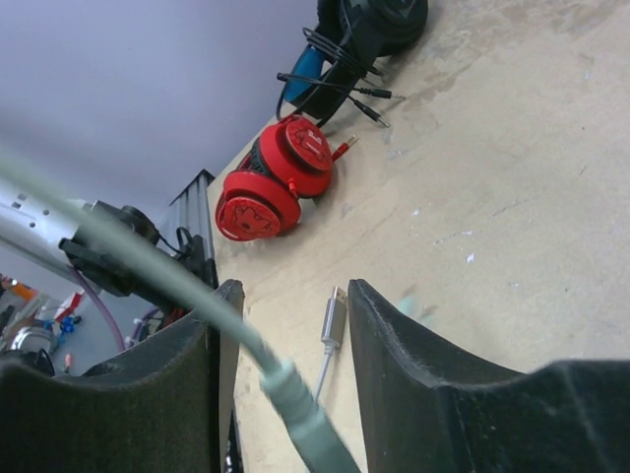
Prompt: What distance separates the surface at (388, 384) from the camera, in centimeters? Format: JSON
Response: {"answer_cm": 8.8}

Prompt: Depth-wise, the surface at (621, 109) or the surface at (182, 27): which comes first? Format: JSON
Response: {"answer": "surface at (621, 109)"}

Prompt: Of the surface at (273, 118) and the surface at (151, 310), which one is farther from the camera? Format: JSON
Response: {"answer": "surface at (273, 118)"}

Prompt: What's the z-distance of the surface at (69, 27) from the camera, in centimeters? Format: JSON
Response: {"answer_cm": 59.8}

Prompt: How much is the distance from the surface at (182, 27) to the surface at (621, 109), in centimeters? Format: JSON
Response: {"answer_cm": 58.2}

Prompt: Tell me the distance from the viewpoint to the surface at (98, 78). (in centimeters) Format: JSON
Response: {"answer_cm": 64.3}

